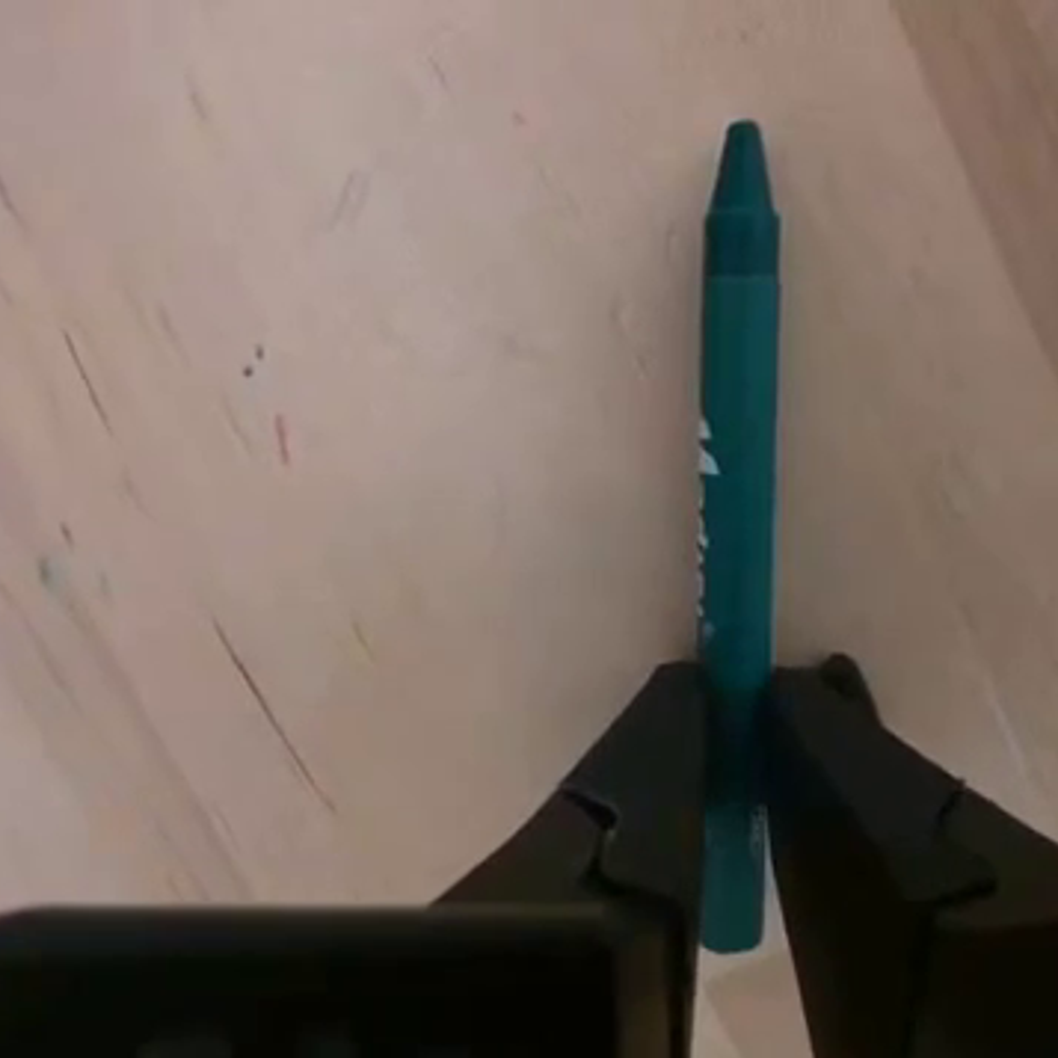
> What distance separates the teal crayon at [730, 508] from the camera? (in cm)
Somewhere near 9.6 cm.
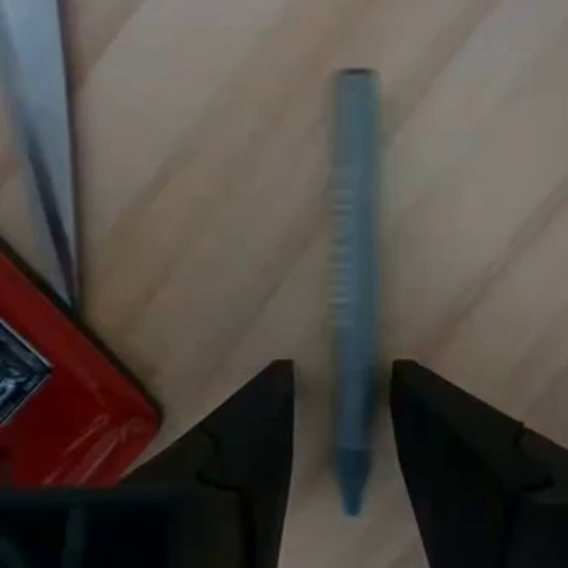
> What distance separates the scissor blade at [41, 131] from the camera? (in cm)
Somewhere near 10.3 cm.
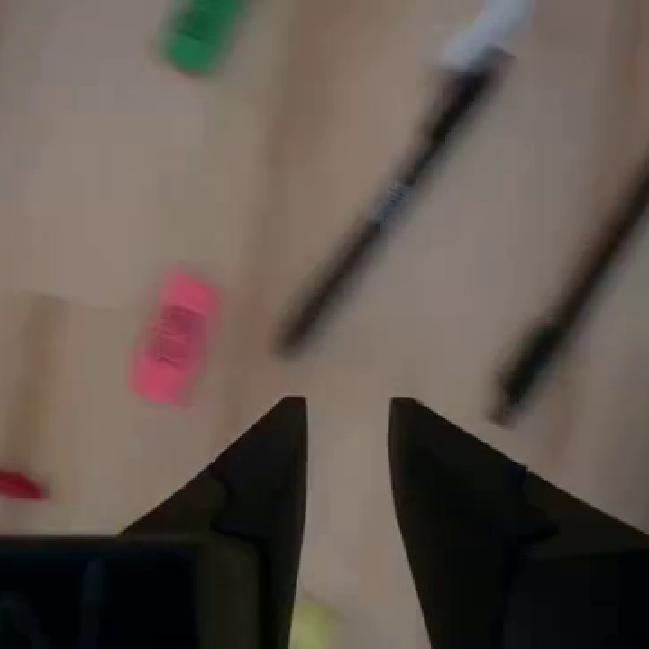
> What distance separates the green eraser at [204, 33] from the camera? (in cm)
Somewhere near 22.2 cm.
